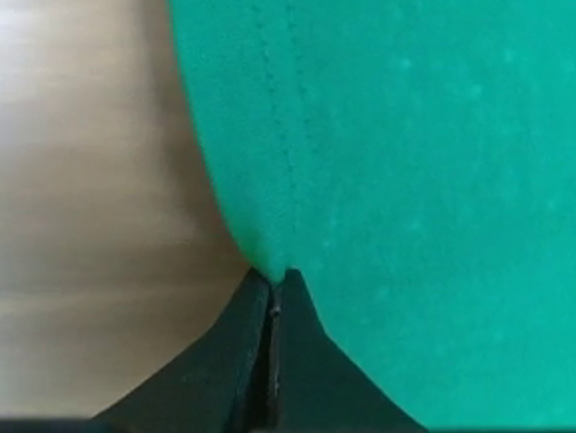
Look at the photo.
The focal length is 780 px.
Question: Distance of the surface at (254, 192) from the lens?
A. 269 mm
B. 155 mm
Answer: B. 155 mm

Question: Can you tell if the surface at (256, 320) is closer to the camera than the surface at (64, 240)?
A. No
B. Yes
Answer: B. Yes

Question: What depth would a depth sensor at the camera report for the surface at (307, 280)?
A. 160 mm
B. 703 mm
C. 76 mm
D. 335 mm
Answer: A. 160 mm

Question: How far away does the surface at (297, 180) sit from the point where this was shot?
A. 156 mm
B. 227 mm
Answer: A. 156 mm

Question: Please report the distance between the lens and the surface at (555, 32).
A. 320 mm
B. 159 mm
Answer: B. 159 mm

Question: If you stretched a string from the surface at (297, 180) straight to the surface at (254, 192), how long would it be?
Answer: 9 mm

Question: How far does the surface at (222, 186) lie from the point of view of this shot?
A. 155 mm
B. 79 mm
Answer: A. 155 mm

